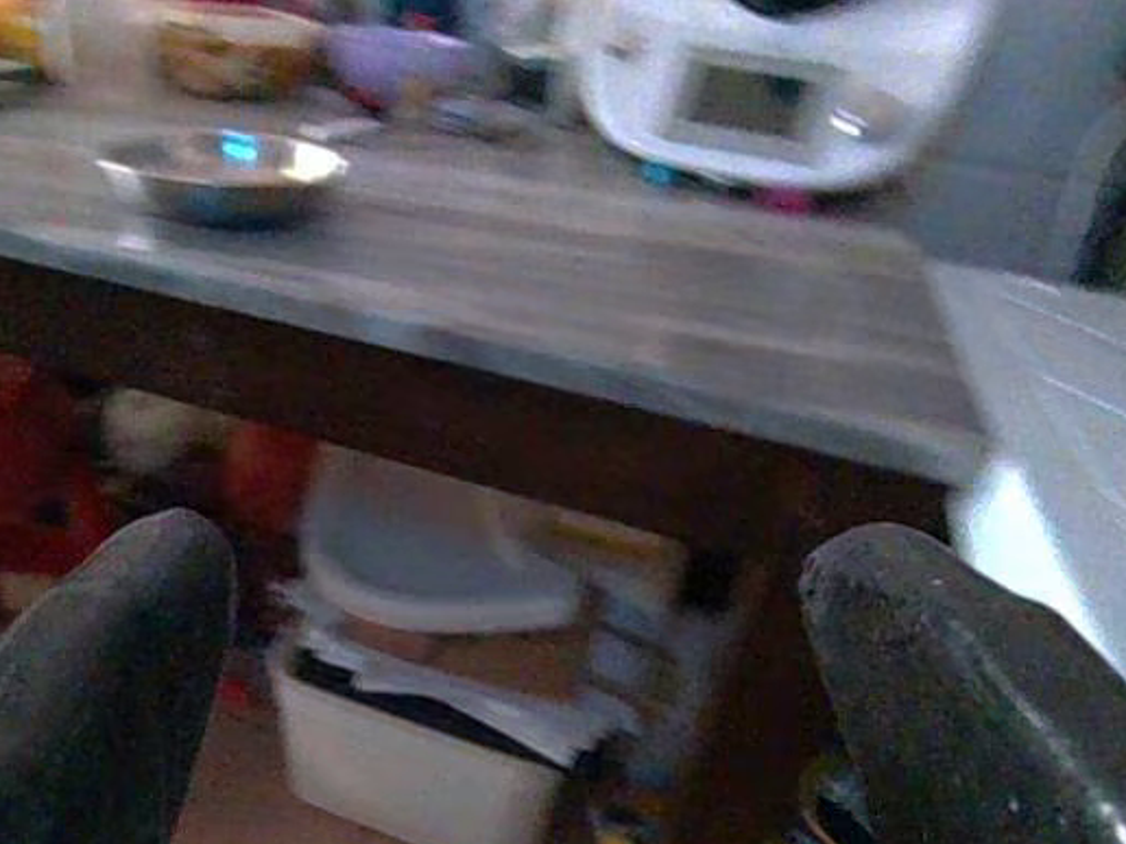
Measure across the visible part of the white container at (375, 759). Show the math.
Physical size ≈ 29.7 cm
Edges: (280, 714), (540, 837)
Size in pixels = √((540 − 280)² + (837 − 714)²) = 288 px
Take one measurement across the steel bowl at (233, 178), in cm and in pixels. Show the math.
Physical size ≈ 12.7 cm
Edges: (110, 178), (341, 178)
Size in pixels = 341 − 110 = 231 px
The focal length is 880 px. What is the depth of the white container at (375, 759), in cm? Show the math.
Distance from the camera = focal length × physical size / size in pixels = 880 × 29.7 / 288 = 90.8 cm
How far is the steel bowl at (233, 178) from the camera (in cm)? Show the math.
Distance from the camera = focal length × physical size / size in pixels = 880 × 12.7 / 231 = 48.4 cm
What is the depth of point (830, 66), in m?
0.67
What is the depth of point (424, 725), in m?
0.84
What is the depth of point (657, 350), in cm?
39.5
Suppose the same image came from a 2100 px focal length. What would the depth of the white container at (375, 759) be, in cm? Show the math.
Distance from the camera = focal length × physical size / size in pixels = 2100 × 29.7 / 288 = 216.6 cm
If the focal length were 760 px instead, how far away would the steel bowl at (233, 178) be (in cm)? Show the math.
Distance from the camera = focal length × physical size / size in pixels = 760 × 12.7 / 231 = 41.8 cm
